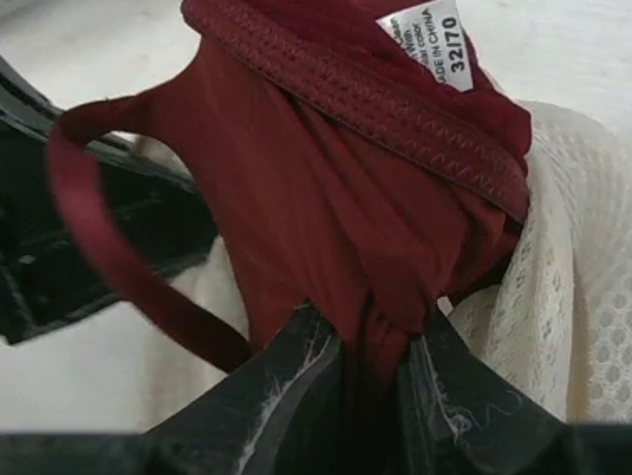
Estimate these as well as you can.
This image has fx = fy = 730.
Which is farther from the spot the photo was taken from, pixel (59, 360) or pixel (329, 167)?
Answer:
Pixel (59, 360)
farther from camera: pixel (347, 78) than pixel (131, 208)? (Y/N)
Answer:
N
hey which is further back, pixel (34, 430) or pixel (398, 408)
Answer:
Pixel (34, 430)
